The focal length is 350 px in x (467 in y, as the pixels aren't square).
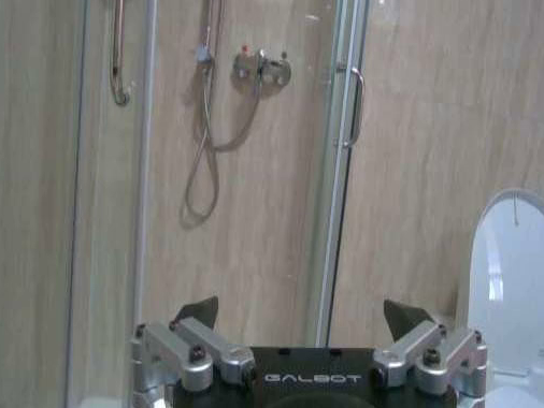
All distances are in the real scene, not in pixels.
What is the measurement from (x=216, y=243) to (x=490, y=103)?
3.682 ft

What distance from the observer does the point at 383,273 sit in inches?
53.62

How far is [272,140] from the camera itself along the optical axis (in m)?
1.304

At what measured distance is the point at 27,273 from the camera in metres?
0.973

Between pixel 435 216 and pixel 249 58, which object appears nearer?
pixel 249 58

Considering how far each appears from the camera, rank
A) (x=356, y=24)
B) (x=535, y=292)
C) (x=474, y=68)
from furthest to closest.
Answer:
(x=474, y=68) > (x=535, y=292) > (x=356, y=24)

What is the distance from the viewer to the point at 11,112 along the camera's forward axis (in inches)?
33.61

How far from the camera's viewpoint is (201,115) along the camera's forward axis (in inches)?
50.65

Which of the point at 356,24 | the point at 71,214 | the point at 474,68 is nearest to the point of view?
the point at 71,214

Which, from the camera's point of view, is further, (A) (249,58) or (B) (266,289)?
(B) (266,289)

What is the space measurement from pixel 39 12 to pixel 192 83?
0.482 meters

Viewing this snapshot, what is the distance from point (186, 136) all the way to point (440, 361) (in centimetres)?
123.5

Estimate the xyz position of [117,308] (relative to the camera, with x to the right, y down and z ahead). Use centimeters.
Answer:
(-57.5, 29.3, 134.4)

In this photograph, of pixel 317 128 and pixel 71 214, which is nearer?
pixel 71 214

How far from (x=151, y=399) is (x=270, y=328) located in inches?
48.80

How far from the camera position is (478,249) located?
108.7 cm

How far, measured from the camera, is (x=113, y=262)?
1327 mm

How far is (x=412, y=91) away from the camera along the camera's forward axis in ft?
4.261

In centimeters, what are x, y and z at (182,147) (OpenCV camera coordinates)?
(-32.5, -15.7, 129.6)

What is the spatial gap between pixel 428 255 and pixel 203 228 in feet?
2.867

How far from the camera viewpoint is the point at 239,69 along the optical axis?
1.270 m

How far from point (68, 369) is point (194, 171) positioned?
78.6 cm

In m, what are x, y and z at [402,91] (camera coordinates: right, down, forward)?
(0.496, -0.319, 1.298)
